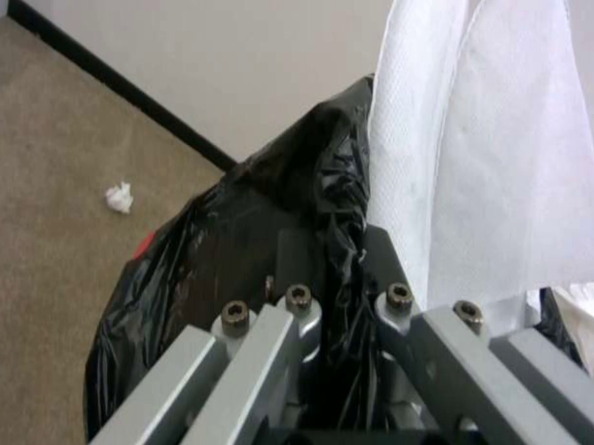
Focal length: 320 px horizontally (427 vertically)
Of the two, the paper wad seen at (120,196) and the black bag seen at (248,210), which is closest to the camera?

The black bag

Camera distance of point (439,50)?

14.2 centimeters

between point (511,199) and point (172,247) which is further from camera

Point (511,199)

